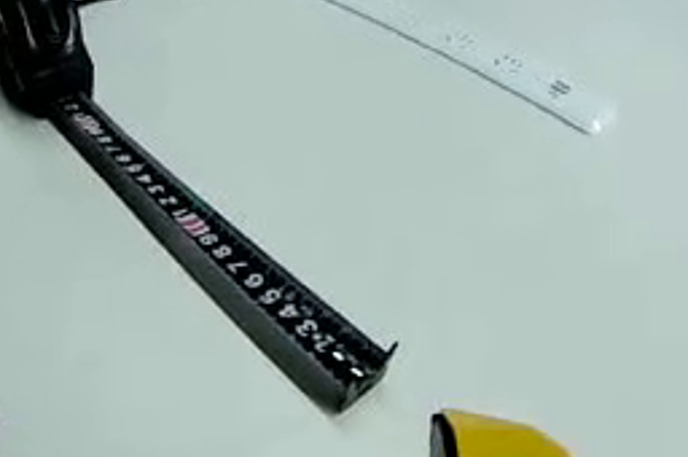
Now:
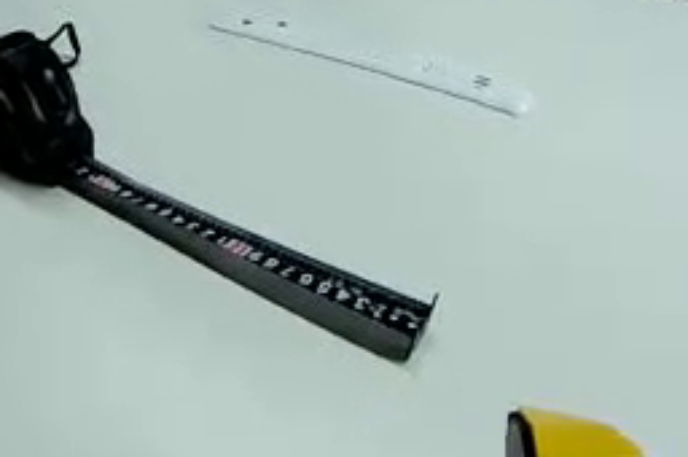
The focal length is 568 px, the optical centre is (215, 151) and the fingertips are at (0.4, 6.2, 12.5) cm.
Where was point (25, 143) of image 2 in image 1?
[17, 69]
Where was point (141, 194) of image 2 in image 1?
[119, 143]
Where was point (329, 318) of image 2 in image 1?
[263, 336]
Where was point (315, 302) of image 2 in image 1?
[253, 313]
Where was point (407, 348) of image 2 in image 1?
[341, 397]
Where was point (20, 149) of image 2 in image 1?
[14, 74]
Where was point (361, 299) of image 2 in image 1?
[308, 322]
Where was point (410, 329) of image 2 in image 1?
[352, 377]
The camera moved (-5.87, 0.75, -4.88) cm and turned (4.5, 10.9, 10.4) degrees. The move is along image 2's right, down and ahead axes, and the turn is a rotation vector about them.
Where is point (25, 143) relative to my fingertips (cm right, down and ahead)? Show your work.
Match in image 1: (17, 69)
Lens distortion: small
Corrected for the turn = (17, 69) rotated by (-4.5, -10.9, -10.4) degrees = (-121, 159)
Parallax in x = -121 - 25 = -146 px
Pixels from centre = -121 - 215 = -336 px
Depth = (focal length * move right - pixels from centre * move ahead) / parallax = (568 * (-5.87) - (-336) * (-4.88)) / (-146) = (-3334.16 - 1639.68) / (-146) = -4973.84 / (-146) = 34.1 cm
Right of the camera: about -11.8 cm
Down from the camera: about -0.5 cm
Offset = (right, down, depth) - fingertips = (-11.8, -0.5, 34.1) - (0.4, 6.2, 12.5) = (-12.2, -6.7, 21.6) cm
Would closing now pinch that exact spot? no
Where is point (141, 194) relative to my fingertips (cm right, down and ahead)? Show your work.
Match in image 1: (119, 143)
Lens distortion: small
Corrected for the turn = (119, 143) rotated by (-4.5, -10.9, -10.4) degrees = (7, 217)
Parallax in x = 7 - 141 = -134 px
Pixels from centre = 7 - 215 = -208 px
Depth = (focal length * move right - pixels from centre * move ahead) / parallax = (568 * (-5.87) - (-208) * (-4.88)) / (-134) = (-3334.16 - 1015.04) / (-134) = -4349.2 / (-134) = 32.5 cm
Right of the camera = (x - centre x) * depth / focal length = (141 - 215) * 32.5 / 568 = -4.2 cm
Down from the camera = (y - centre y) * depth / focal length = (194 - 151) * 32.5 / 568 = 2.5 cm
Offset = (right, down, depth) - fingertips = (-4.2, 2.5, 32.5) - (0.4, 6.2, 12.5) = (-4.6, -3.7, 20.0) cm
Would closing now pinch that exact spot? no
